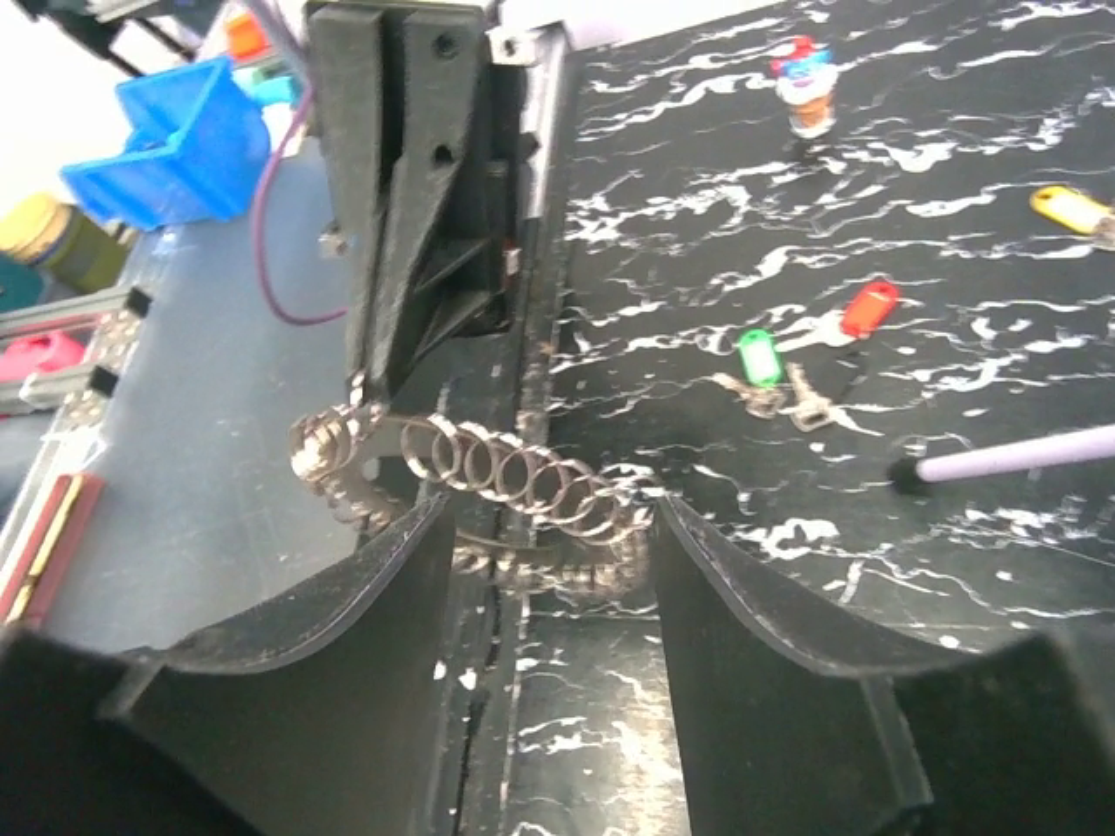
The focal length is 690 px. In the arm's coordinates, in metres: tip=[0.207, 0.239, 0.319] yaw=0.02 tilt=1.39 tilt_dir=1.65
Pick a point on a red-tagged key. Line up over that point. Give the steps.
Red-tagged key: at (877, 300)
Spot straight below the gripper: (725, 702)
Gap right in the picture ≈ 0.136 m
Gap up in the picture ≈ 0.254 m
Picture right, in the arm's axes = (cos(yaw), sin(yaw)) = (cos(0.02), sin(0.02)) = (1.000, 0.020)
Picture up, in the arm's axes = (-sin(yaw), cos(yaw)) = (-0.020, 1.000)
Move = gap right × picture right + gap up × picture up = 0.136 × (1.000, 0.020) + 0.254 × (-0.020, 1.000) = (0.131, 0.257) m
Goal = tip + move = (0.207, 0.239) + (0.131, 0.257) = (0.338, 0.496) m
Distance to move = √(0.131² + 0.257²) = 0.288 m
Lined up already (within 0.02 m)? 0.288 ≥ 0.02, so no
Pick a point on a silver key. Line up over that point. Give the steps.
Silver key: at (810, 413)
Spot straight below the gripper: (725, 702)
Gap right in the picture ≈ 0.079 m
Gap up in the picture ≈ 0.176 m
Picture right, in the arm's axes = (cos(yaw), sin(yaw)) = (cos(0.02), sin(0.02)) = (1.000, 0.020)
Picture up, in the arm's axes = (-sin(yaw), cos(yaw)) = (-0.020, 1.000)
Move = gap right × picture right + gap up × picture up = 0.079 × (1.000, 0.020) + 0.176 × (-0.020, 1.000) = (0.075, 0.178) m
Goal = tip + move = (0.207, 0.239) + (0.075, 0.178) = (0.282, 0.417) m
Distance to move = √(0.075² + 0.178²) = 0.193 m
Lined up already (within 0.02 m)? 0.193 ≥ 0.02, so no
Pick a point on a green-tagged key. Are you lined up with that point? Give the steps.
Green-tagged key: at (756, 343)
Spot straight below the gripper: (725, 702)
Gap right in the picture ≈ 0.052 m
Gap up in the picture ≈ 0.239 m
Picture right, in the arm's axes = (cos(yaw), sin(yaw)) = (cos(0.02), sin(0.02)) = (1.000, 0.020)
Picture up, in the arm's axes = (-sin(yaw), cos(yaw)) = (-0.020, 1.000)
Move = gap right × picture right + gap up × picture up = 0.052 × (1.000, 0.020) + 0.239 × (-0.020, 1.000) = (0.047, 0.240) m
Goal = tip + move = (0.207, 0.239) + (0.047, 0.240) = (0.254, 0.479) m
Distance to move = √(0.047² + 0.240²) = 0.245 m
Lined up (within 0.02 m)? 0.245 ≥ 0.02, so no
